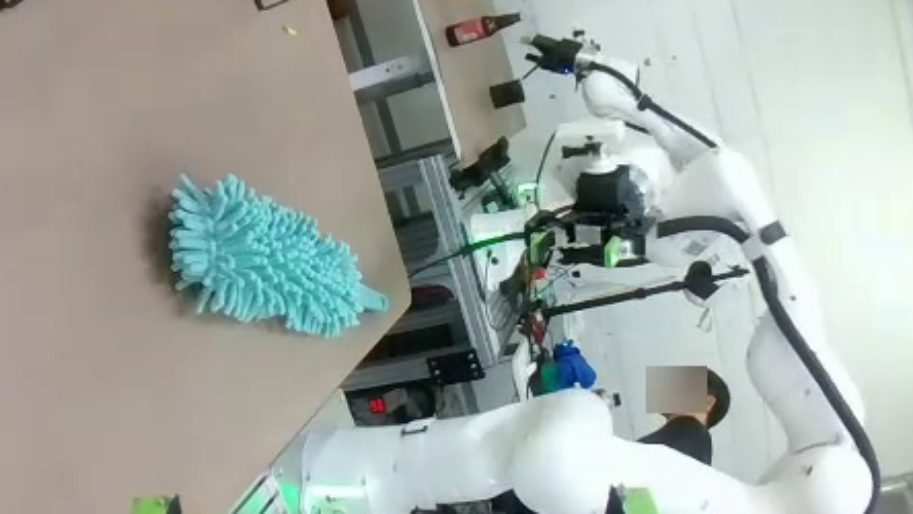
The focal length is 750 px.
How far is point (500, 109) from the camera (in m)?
2.297
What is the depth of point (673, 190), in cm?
89.9
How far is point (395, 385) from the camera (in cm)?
221.1
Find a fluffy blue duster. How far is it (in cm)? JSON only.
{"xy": [256, 258], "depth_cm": 62.3}
